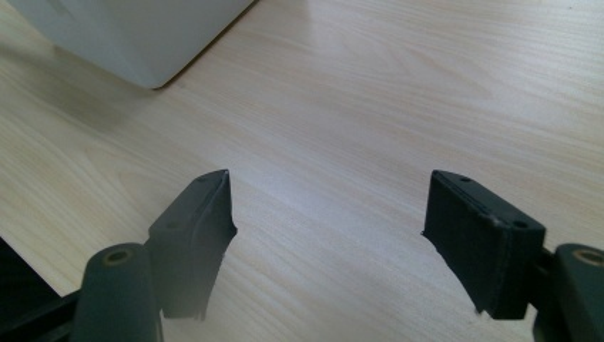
Q1. Camera distance of the point at (408, 123), in cm?
A1. Approx. 20 cm.

Q2. Say which is nearer to the lens: the point at (232, 304) or the box at (134, 36).
A2. The point at (232, 304).

Q3. What's the distance to the point at (432, 208) from the camera position, in cm?
A3. Approx. 10 cm.

Q4. Tell me the distance between the camera and the point at (228, 146). (in cm)
A4. Approx. 21 cm.

Q5. Estimate the camera's range to the point at (180, 126). (in cm)
A5. Approx. 23 cm.

Q6. Report the depth value at the point at (465, 94). (in cm)
A6. Approx. 21 cm.

Q7. does the point at (130, 164) sit further than 9.5 cm away from the lens
Reply YES or NO.
A7. YES.

